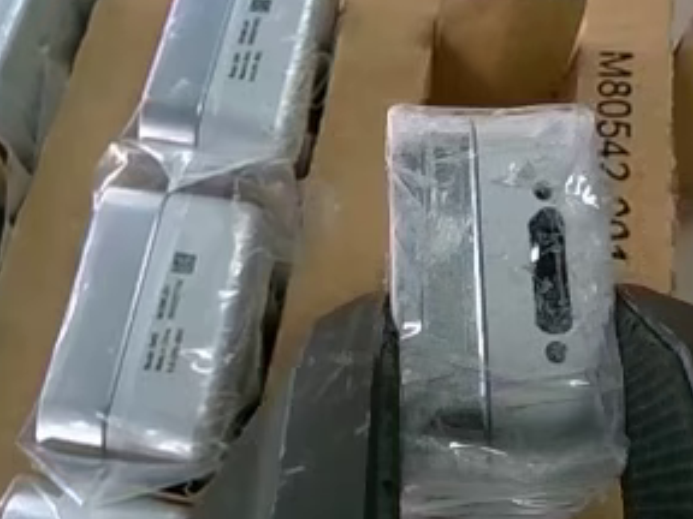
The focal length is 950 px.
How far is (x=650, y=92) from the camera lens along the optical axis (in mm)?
161

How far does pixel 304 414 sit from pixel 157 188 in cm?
6.7

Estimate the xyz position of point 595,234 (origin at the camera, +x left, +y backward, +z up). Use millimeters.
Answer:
(-26, -99, 3)

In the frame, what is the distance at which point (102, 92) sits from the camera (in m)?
0.16

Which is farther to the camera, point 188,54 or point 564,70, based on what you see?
point 564,70

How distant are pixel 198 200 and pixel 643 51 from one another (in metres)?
0.08

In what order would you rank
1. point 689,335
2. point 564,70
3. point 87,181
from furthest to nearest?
1. point 564,70
2. point 87,181
3. point 689,335

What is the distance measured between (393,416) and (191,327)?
5.2 cm

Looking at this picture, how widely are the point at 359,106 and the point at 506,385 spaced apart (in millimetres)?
81

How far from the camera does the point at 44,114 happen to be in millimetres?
159

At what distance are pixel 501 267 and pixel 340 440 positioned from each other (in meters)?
0.03

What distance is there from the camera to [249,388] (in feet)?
0.44

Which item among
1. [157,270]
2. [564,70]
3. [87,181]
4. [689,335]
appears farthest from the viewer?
[564,70]

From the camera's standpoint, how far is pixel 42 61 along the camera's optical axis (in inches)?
6.26

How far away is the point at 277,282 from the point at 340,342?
0.168 feet

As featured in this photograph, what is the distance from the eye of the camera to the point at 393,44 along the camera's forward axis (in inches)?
6.61

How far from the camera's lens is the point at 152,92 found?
0.479 ft

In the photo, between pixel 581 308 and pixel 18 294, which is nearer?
pixel 581 308

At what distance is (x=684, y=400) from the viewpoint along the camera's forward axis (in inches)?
2.98

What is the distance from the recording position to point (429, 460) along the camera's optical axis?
0.312ft

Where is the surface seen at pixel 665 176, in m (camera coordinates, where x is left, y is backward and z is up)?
(-0.052, -0.153, 0.014)

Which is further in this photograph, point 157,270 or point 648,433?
point 157,270

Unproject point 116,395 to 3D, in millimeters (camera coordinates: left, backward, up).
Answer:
(29, -124, -18)
